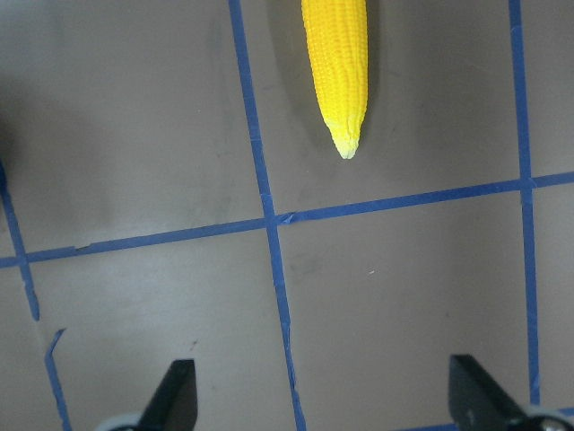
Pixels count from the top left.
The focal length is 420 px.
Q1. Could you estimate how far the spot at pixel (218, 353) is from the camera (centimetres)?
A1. Relative to the camera, the spot at pixel (218, 353) sits at a depth of 42.0 centimetres.

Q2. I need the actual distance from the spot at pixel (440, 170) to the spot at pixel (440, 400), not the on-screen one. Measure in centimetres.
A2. The segment joining the spot at pixel (440, 170) and the spot at pixel (440, 400) has a length of 23.5 centimetres.

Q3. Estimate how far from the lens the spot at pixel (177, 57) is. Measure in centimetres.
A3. Seen from the camera, the spot at pixel (177, 57) lies at a depth of 36.6 centimetres.

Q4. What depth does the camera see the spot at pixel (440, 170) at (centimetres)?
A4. Seen from the camera, the spot at pixel (440, 170) lies at a depth of 38.1 centimetres.

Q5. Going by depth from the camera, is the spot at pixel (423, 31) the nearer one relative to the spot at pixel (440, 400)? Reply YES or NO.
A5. YES.

